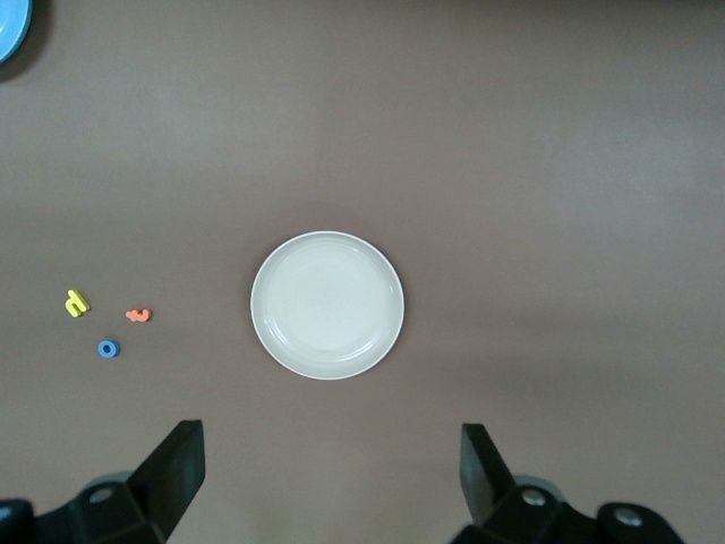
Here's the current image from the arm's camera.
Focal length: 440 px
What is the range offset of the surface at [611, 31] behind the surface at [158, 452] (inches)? Around 15.9 inches, I think.
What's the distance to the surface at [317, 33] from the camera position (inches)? It's roughly 21.0 inches from the lens.
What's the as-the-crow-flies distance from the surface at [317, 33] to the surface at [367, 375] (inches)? That's roughly 17.6 inches.
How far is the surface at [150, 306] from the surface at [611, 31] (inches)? Best guess: 27.1 inches.
